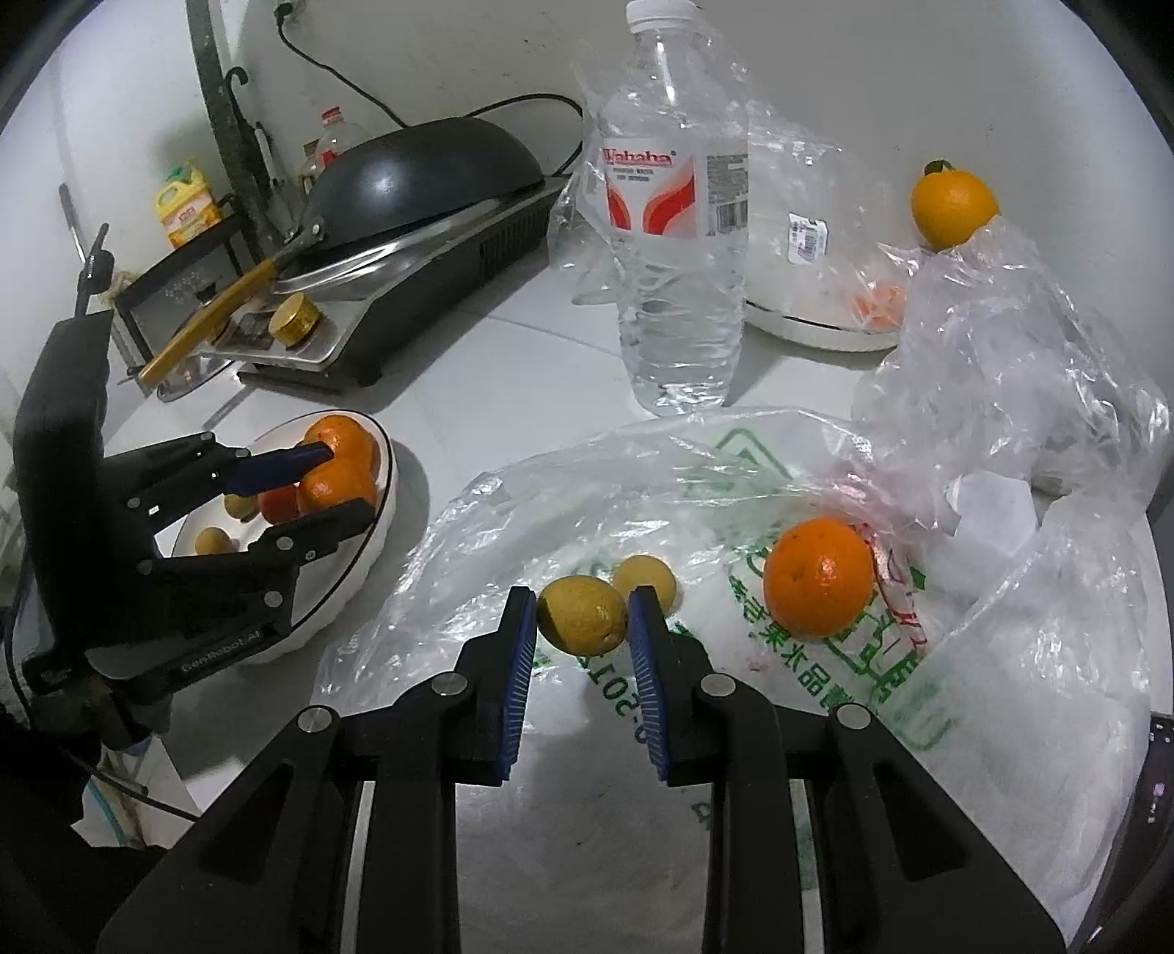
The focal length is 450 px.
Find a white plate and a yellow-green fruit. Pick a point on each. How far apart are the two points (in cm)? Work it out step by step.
White plate: at (328, 581), depth ≈ 18.6 cm
Yellow-green fruit: at (580, 610), depth ≈ 11.9 cm
Offset in the image plane ≈ 12.0 cm
Depth offset = 18.6 - 11.9 = 6.7 cm
Straight-line distance = √(offset in the image plane² + depth offset²) = √(12.0² + 6.7²) = 13.7 cm
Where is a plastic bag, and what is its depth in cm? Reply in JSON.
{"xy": [585, 856], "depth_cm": 11.7}
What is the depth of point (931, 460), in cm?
12.8
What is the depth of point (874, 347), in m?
0.25
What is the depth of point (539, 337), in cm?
34.4
